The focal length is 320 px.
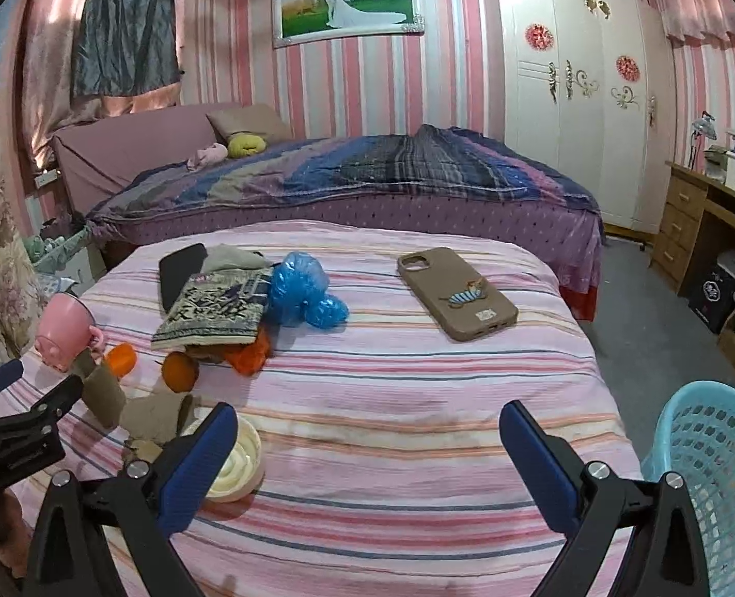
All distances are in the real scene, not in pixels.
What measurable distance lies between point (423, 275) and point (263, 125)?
2.589 metres

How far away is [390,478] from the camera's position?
6.55 inches

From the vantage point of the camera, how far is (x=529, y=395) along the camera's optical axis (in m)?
0.202

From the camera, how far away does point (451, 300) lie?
0.968 ft

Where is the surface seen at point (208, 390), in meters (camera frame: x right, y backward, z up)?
(-0.130, -0.230, -0.074)

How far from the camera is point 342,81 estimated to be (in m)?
2.298

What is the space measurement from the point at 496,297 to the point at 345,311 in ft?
0.482

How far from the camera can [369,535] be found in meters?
0.136

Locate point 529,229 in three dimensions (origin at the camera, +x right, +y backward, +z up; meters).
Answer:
(0.451, -0.792, 0.195)

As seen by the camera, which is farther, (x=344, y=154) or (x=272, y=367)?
(x=344, y=154)

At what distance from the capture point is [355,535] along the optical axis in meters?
0.137

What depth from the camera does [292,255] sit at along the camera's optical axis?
0.290 m

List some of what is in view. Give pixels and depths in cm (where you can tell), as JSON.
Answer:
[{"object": "light blue mesh basket", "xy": [722, 492]}, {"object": "crumpled blue plastic bag", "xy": [303, 291], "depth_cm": 28.0}, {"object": "brown phone case", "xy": [456, 294], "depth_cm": 30.2}, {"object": "bed", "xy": [365, 188], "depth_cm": 85.4}, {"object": "cream cup", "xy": [239, 461], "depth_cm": 16.6}, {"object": "printed paper packet", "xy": [221, 309], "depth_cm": 24.4}]

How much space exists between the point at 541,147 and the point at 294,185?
5.896 ft

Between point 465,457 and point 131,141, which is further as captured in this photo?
point 131,141

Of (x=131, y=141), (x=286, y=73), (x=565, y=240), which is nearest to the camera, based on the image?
(x=565, y=240)

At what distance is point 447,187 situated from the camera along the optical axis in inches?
32.13

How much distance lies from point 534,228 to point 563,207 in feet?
0.363
